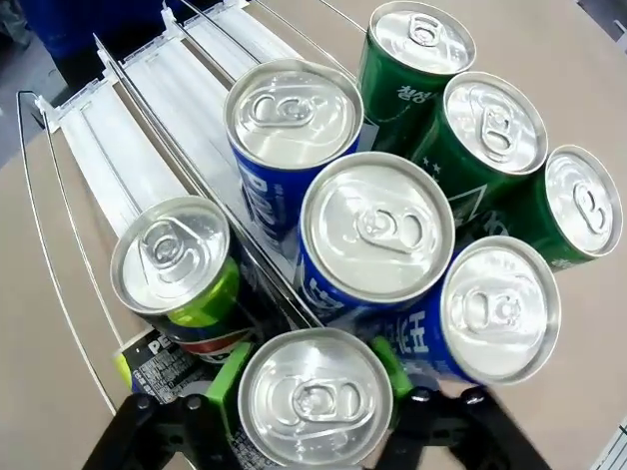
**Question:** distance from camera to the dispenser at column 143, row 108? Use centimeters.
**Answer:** 28.1 cm.

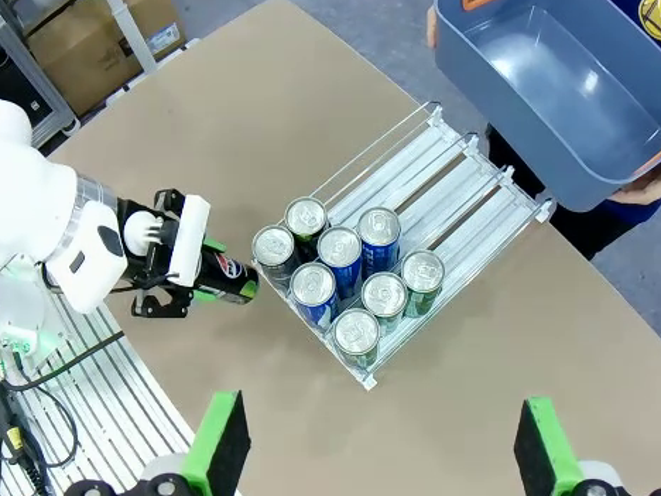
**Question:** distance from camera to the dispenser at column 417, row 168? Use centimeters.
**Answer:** 77.1 cm.

